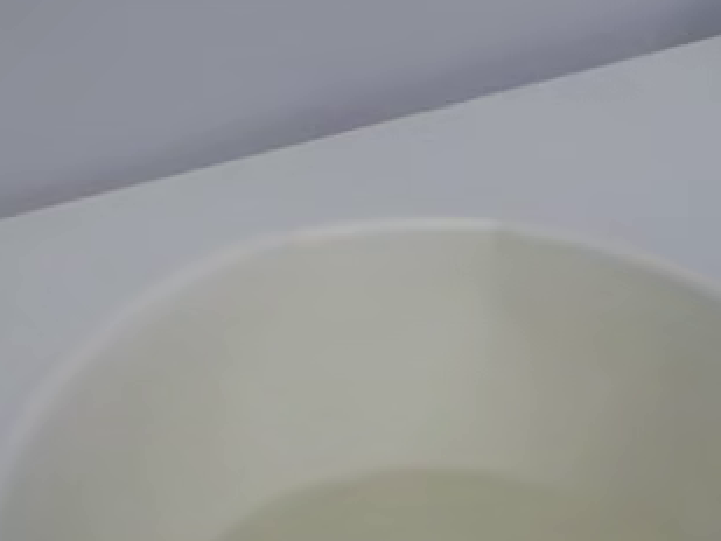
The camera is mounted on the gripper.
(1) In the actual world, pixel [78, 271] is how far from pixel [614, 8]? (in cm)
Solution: 23.6
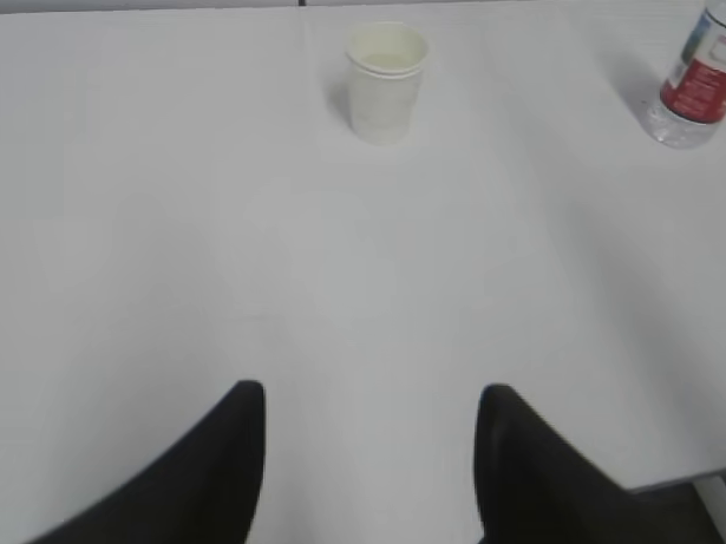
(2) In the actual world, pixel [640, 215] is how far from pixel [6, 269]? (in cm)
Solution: 48.8
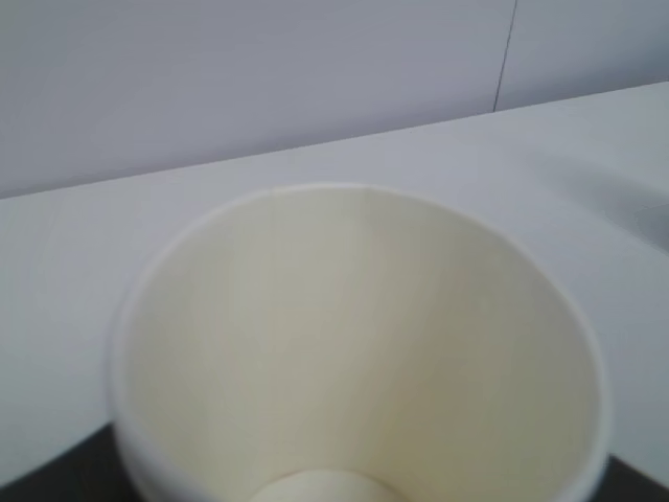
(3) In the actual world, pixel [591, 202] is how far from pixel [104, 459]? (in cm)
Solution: 28.7
